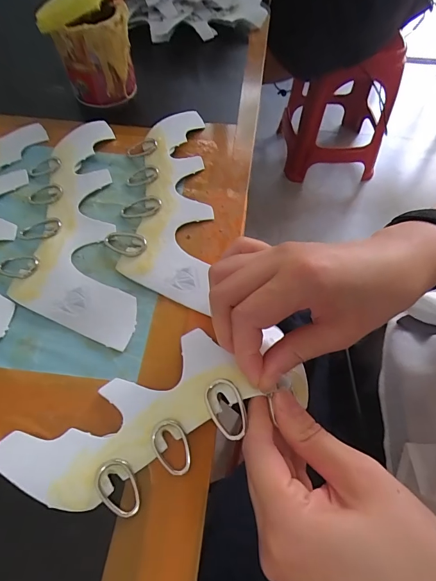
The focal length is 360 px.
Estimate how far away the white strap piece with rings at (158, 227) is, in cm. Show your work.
Opposite edges: (188, 110), (181, 304)
Actual size ≈ 15.7 cm
Apparent size = √((188 - 181)² + (304 - 110)²) = 194 px
Distance from the camera = focal length × actual size / apparent size = 360 × 15.7 / 194 = 29.1 cm
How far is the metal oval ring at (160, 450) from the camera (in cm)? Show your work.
Opposite edges: (164, 420), (178, 476)
Actual size ≈ 3.2 cm
Apparent size = √((178 - 164)² + (476 - 420)²) = 58 px
Distance from the camera = focal length × actual size / apparent size = 360 × 3.2 / 58 = 19.9 cm
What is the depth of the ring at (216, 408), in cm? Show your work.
Opposite edges: (216, 380), (239, 440)
Actual size ≈ 3.6 cm
Apparent size = √((239 - 216)² + (440 - 380)²) = 64 px
Distance from the camera = focal length × actual size / apparent size = 360 × 3.6 / 64 = 20.2 cm
